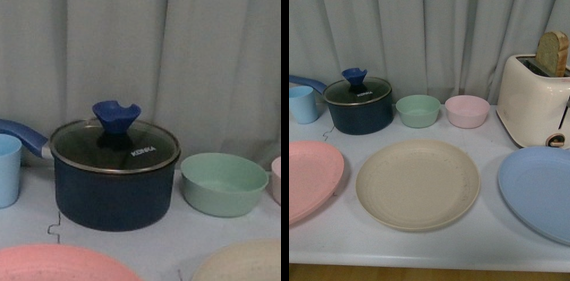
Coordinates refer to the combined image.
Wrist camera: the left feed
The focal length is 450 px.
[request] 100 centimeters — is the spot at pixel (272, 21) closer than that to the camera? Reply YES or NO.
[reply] YES.
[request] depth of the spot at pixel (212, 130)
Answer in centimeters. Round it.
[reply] 70 centimeters.
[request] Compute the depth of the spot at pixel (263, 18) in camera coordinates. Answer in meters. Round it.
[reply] 0.63 meters.
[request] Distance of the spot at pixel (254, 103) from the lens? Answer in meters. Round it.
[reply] 0.69 meters.
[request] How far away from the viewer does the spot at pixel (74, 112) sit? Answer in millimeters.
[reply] 655 millimeters.
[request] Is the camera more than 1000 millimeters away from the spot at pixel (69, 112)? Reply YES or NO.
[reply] NO.
